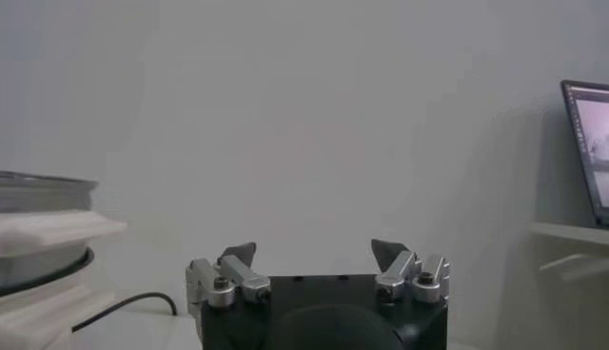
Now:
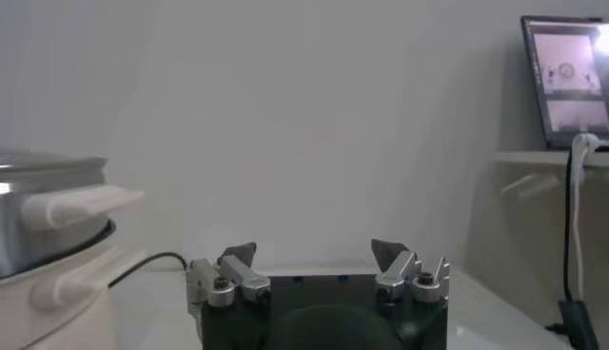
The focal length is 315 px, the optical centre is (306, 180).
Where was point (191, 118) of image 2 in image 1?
[206, 153]
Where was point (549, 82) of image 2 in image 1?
[596, 151]
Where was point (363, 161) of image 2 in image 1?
[381, 217]
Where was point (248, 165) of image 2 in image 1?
[257, 209]
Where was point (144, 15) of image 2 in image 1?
[176, 51]
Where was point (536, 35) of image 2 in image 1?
[578, 101]
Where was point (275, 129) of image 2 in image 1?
[290, 174]
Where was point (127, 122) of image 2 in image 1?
[141, 150]
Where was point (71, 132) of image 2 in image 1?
[85, 155]
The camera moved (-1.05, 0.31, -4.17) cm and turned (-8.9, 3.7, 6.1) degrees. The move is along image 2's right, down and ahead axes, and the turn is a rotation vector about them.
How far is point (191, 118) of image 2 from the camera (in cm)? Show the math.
Match in image 1: (206, 153)
Lens distortion: small
Corrected for the turn = (206, 153) rotated by (8.9, -3.7, -6.1) degrees = (175, 114)
Shift in x = 175 − 191 = -16 px
Pixels from centre = 175 − 306 = -131 px
Depth = (focal length × move right − pixels from centre × move ahead) / shift = (315 × (-1.05) − (-131) × (-4.17)) / (-16) = (-330.75 − 546.27) / (-16) = -877.02 / (-16) = 54.8 cm
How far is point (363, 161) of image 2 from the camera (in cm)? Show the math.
Match in image 1: (381, 217)
Lens distortion: small
Corrected for the turn = (381, 217) rotated by (8.9, -3.7, -6.1) degrees = (360, 161)
Shift in x = 360 − 363 = -3 px, too small to triangulate
Depth by eye ≈ 59.4 cm
